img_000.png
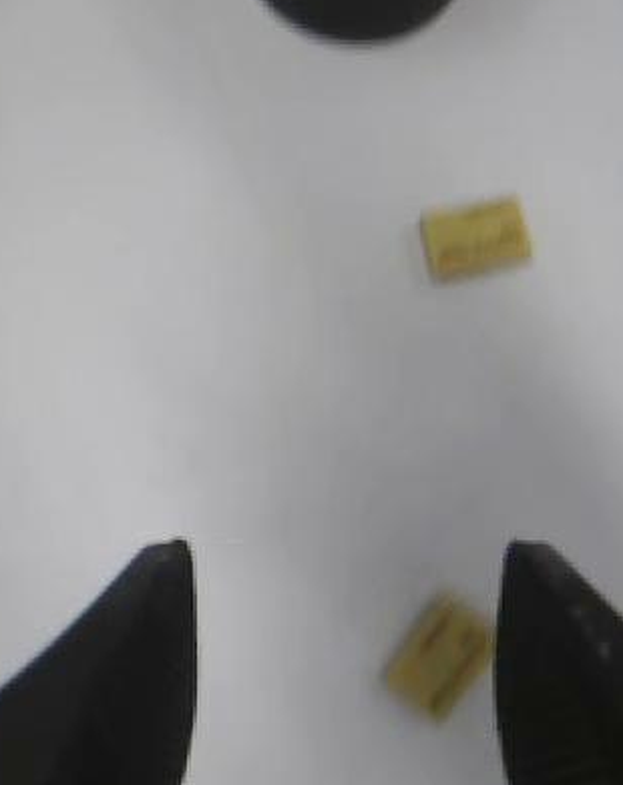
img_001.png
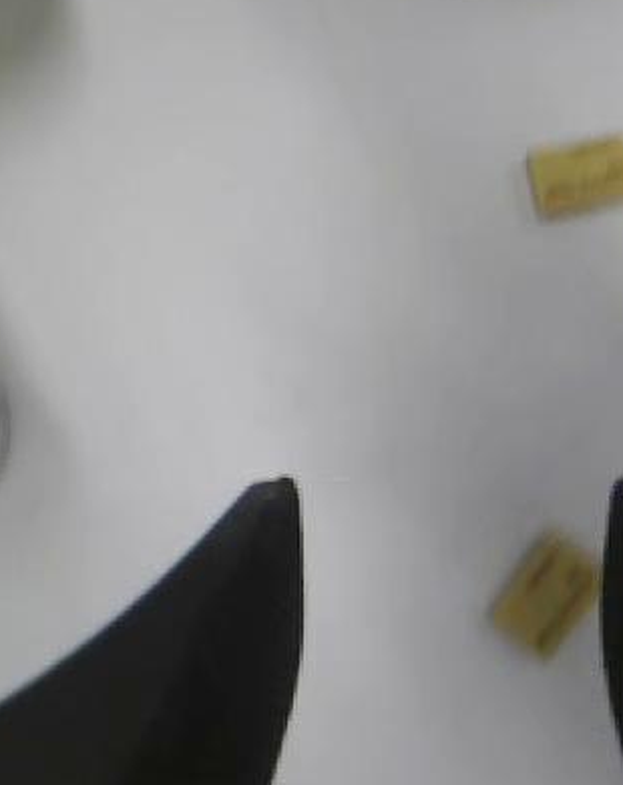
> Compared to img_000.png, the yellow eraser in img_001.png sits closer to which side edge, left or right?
Right.
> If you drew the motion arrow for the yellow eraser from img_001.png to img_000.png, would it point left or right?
Left.
